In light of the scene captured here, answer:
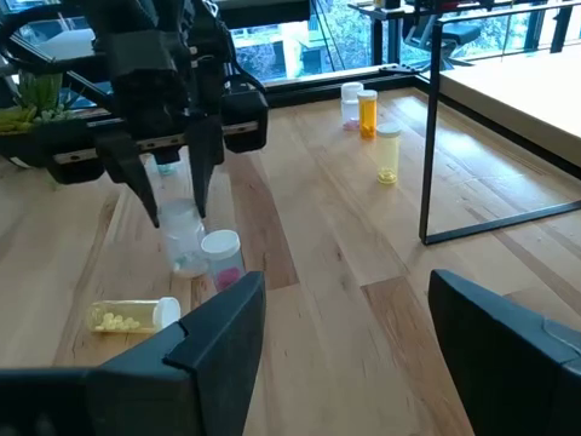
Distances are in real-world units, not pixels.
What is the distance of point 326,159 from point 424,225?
0.20m

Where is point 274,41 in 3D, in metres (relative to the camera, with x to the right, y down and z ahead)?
(-0.114, -1.285, 2.864)

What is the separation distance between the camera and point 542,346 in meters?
0.06

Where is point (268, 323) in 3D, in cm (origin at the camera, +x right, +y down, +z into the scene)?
(-1.6, 7.7, 28.7)

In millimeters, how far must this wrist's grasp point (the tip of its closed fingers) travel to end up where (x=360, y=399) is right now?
153

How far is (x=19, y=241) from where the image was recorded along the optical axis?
0.42m

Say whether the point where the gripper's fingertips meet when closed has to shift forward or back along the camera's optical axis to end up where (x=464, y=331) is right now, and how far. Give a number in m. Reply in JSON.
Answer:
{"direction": "back", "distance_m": 0.024}

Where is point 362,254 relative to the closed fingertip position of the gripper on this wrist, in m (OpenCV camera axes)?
(0.045, 0.014, 0.231)

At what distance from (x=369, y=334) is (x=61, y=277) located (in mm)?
277

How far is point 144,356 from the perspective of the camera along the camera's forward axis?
6.2 cm

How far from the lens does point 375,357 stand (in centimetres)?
25.2

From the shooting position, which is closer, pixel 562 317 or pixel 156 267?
pixel 562 317

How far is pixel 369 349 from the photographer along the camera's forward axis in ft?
0.85

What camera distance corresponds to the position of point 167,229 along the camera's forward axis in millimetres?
325

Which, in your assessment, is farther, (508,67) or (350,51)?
(350,51)

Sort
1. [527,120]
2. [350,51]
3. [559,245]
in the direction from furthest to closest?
[350,51] → [527,120] → [559,245]

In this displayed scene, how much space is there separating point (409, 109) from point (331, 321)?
45.6cm

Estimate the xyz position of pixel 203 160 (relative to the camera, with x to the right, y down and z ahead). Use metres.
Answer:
(-0.069, -0.047, 0.323)

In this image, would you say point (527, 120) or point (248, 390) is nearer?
point (248, 390)

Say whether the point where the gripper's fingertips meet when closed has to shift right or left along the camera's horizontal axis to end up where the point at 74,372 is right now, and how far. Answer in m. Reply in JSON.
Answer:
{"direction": "left", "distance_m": 0.037}

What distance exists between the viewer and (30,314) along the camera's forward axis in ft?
1.07

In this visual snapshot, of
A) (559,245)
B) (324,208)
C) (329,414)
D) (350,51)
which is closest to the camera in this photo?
(329,414)

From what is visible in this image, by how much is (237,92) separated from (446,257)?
0.23 meters

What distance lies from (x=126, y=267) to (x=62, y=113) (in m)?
0.33

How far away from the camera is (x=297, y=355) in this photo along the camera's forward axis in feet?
0.86

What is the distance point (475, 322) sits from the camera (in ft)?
0.26
